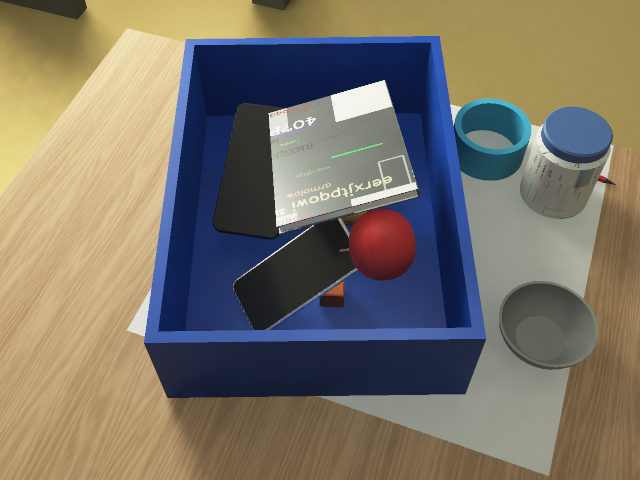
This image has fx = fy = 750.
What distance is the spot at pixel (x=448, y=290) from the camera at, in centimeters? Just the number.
78.2
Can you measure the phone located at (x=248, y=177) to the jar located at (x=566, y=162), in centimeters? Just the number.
34.8
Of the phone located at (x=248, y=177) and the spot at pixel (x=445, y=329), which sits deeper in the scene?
phone located at (x=248, y=177)
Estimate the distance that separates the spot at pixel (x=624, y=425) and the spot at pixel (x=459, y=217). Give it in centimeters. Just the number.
26.1
